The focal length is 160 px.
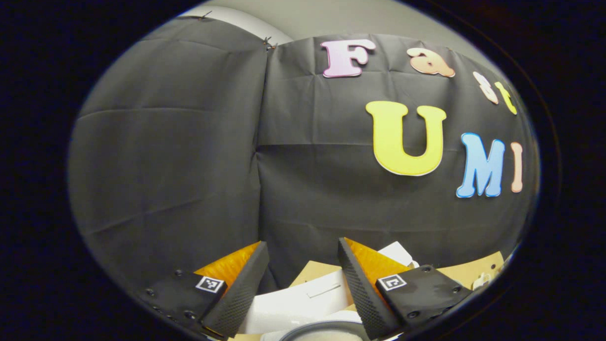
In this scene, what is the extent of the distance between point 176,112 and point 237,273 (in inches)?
24.32

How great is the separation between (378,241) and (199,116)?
3.178 feet

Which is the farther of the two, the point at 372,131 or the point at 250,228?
the point at 250,228

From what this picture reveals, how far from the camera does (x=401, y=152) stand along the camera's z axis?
52.9 cm

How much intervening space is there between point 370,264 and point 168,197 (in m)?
0.605

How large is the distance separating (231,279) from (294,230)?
2.279ft

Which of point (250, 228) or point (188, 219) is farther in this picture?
point (250, 228)

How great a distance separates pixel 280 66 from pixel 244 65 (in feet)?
0.729

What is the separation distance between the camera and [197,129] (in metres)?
0.495

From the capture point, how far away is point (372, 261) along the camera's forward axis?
96 millimetres

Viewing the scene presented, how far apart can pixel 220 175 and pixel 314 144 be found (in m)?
0.429

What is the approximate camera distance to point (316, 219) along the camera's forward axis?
26.60 inches

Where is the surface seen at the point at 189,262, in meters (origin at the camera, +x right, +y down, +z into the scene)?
(-0.469, 0.423, 0.415)

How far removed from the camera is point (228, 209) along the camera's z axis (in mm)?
628

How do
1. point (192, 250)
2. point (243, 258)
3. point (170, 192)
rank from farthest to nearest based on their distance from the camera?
point (192, 250) → point (170, 192) → point (243, 258)

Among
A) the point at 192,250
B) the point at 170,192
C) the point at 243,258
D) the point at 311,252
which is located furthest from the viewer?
the point at 311,252

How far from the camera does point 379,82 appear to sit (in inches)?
21.41

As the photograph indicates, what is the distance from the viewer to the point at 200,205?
51.3 centimetres

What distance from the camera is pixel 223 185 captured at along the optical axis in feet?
2.007

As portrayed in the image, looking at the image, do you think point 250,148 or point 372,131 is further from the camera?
point 250,148

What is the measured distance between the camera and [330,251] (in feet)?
2.171

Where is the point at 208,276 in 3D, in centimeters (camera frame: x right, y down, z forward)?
(-6.5, 8.1, 6.9)

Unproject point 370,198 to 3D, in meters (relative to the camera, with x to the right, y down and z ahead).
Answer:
(0.273, 0.128, 0.592)
